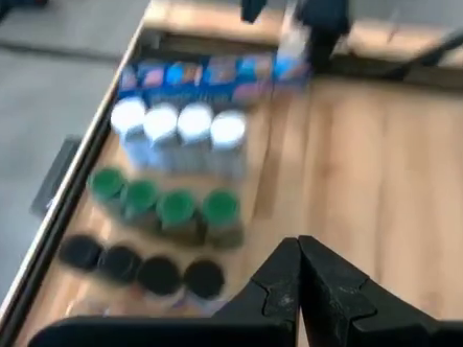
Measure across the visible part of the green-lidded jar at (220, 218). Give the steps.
Actual span ≈ 3.9 cm
Endpoints: (205, 221), (239, 216)
Span in the image = sqrt((239 - 205)^2 + (221 - 216)^2) = 34 px
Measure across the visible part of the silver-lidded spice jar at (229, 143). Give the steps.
Actual span ≈ 4.4 cm
Endpoints: (211, 143), (245, 144)
Span in the image = sqrt((245 - 211)^2 + (144 - 143)^2) = 34 px
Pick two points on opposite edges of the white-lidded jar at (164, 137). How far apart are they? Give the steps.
Actual span ≈ 4.1 cm
Endpoints: (146, 137), (177, 137)
Span in the image = 177 - 146 = 31 px
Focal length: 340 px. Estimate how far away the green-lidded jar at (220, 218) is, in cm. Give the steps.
Distance = focal length * actual span / span in the image = 340 * 3.9 / 34 = 39.0 cm
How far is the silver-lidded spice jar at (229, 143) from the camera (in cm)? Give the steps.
Distance = focal length * actual span / span in the image = 340 * 4.4 / 34 = 44.0 cm
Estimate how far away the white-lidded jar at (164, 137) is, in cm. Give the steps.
Distance = focal length * actual span / span in the image = 340 * 4.1 / 31 = 45.0 cm
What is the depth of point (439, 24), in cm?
175.6
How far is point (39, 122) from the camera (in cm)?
161.9
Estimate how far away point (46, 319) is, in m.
0.469
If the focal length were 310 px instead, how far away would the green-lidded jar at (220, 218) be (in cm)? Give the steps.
Distance = focal length * actual span / span in the image = 310 * 3.9 / 34 = 35.6 cm
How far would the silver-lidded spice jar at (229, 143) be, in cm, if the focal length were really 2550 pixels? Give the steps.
Distance = focal length * actual span / span in the image = 2550 * 4.4 / 34 = 330.0 cm
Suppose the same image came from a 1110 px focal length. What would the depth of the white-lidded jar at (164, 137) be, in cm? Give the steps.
Distance = focal length * actual span / span in the image = 1110 * 4.1 / 31 = 146.8 cm
